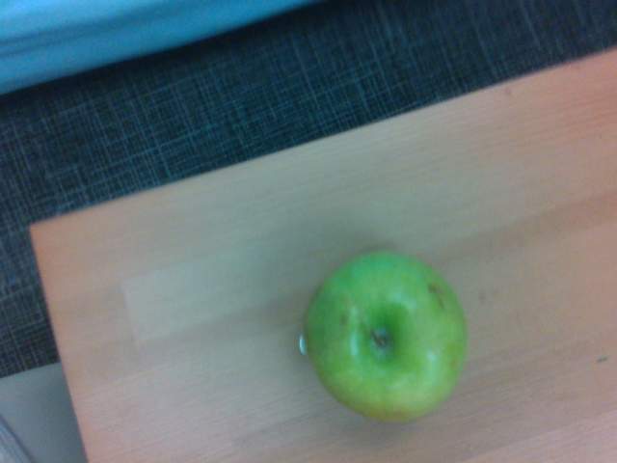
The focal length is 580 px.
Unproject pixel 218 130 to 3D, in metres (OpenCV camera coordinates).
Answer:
(-0.125, -0.130, 0.800)

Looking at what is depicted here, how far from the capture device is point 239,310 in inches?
12.44

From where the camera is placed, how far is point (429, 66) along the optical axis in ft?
2.667

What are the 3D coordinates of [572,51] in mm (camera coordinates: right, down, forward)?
(364, -242, 819)

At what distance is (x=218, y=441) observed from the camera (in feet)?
1.016

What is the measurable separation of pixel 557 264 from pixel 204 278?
0.191m

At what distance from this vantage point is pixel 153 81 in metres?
0.807

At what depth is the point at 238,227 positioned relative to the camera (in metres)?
0.320

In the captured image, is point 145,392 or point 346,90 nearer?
point 145,392

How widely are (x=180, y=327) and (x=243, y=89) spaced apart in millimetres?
548

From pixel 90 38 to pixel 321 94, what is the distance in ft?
1.043

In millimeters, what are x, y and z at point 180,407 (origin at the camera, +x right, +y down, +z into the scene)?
(-68, 96, 311)

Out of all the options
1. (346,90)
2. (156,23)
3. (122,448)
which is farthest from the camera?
(346,90)

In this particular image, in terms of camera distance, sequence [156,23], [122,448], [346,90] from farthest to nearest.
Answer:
1. [346,90]
2. [156,23]
3. [122,448]

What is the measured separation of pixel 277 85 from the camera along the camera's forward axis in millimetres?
806

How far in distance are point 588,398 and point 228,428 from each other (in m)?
0.190

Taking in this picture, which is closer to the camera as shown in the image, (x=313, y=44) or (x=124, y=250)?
(x=124, y=250)

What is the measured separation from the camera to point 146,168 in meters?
0.795

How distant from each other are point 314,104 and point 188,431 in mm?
571

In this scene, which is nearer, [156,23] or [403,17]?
[156,23]

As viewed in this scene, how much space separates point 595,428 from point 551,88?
7.24 inches

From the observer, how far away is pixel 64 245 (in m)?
0.319

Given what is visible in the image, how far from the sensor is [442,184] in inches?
12.61
